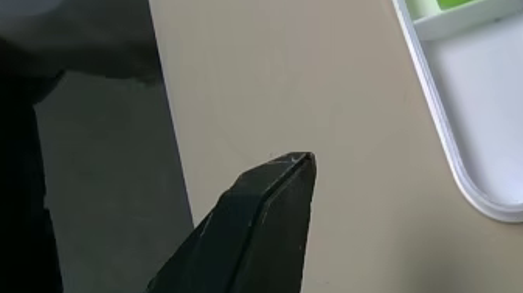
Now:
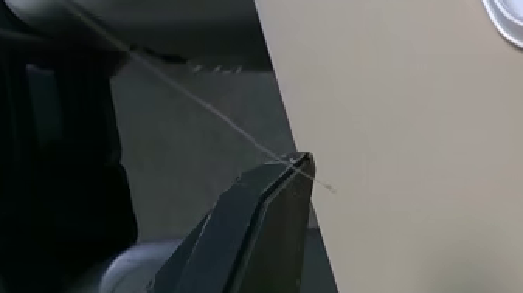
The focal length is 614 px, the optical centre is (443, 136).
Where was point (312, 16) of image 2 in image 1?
[240, 149]
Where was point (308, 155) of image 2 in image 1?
on the gripper
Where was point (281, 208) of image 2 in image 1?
on the gripper
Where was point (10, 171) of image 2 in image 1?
out of view
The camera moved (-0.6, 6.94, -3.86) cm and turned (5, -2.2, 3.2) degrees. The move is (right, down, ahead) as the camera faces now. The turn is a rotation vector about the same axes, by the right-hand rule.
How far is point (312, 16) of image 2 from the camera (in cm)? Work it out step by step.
In image 1: (240, 149)
Lens distortion: small
Without the rotation = (240, 149) rotated by (-5, 2.2, -3.2) degrees = (267, 213)
Parallax in y = 213 - 16 = 197 px
Pixels from centre = 213 - 136 = 77 px
Depth = (focal length × move down - pixels from centre × move ahead) / parallax = (614 × 6.94 - 77 × (-3.86)) / 197 = (4261.16 - (-297.22)) / 197 = 4558.38 / 197 = 23.1 cm
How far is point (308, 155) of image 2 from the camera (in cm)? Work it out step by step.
In image 1: it moves with the camera, so can't triangulate
Depth by eye ≈ 11.7 cm
